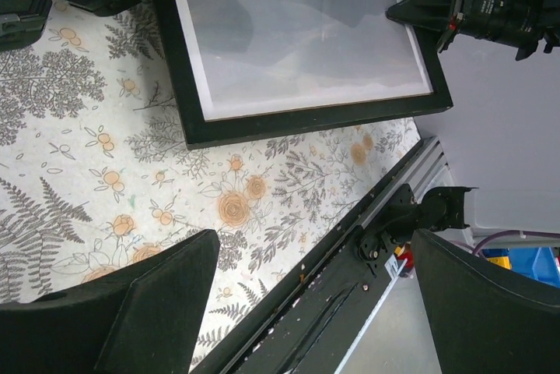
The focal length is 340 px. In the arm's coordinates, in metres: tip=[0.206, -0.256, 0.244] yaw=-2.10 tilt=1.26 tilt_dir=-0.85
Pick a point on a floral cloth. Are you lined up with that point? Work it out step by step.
Floral cloth: at (105, 192)
Spot straight below the gripper: (141, 254)
Offset right in the picture ≈ -0.037 m
Offset up in the picture ≈ 0.052 m
Picture right, in the arm's axes = (cos(yaw), sin(yaw)) = (cos(-2.10), sin(-2.10)) = (-0.505, -0.863)
Picture up, in the arm's axes = (-sin(yaw), cos(yaw)) = (0.863, -0.505)
Move = offset right × picture right + offset up × picture up = -0.037 × (-0.505, -0.863) + 0.052 × (0.863, -0.505) = (0.064, 0.006) m
Goal = tip + move = (0.206, -0.256) + (0.064, 0.006) = (0.270, -0.250) m
Distance to move = √(0.064² + 0.006²) = 0.064 m
Lined up (within 0.02 m)? 0.064 ≥ 0.02, so no
